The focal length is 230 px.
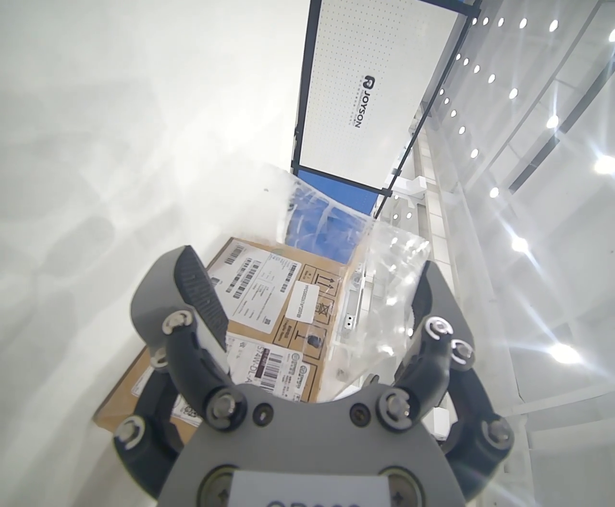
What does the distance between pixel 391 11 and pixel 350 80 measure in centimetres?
50.8

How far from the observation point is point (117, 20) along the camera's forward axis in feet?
0.313

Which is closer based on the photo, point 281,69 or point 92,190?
point 92,190

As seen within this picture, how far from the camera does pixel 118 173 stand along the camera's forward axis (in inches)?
4.98

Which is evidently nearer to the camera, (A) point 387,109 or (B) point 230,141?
(B) point 230,141

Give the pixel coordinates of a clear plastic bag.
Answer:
(385,288)

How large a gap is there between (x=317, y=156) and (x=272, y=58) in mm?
2237

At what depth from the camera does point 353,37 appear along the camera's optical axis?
5.293 ft

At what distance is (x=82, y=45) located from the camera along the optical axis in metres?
0.087

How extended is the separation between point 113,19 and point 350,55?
7.133 feet

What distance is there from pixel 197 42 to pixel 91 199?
125 millimetres

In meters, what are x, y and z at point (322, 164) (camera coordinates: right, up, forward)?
(0.094, 0.929, 2.397)

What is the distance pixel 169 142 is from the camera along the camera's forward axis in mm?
155

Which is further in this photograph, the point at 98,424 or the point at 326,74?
the point at 326,74

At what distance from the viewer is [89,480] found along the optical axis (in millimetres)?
165

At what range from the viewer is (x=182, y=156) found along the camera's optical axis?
0.172 meters

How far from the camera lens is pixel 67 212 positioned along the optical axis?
0.106 meters

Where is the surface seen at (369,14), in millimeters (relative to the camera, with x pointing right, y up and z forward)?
(386, 1676, 1498)
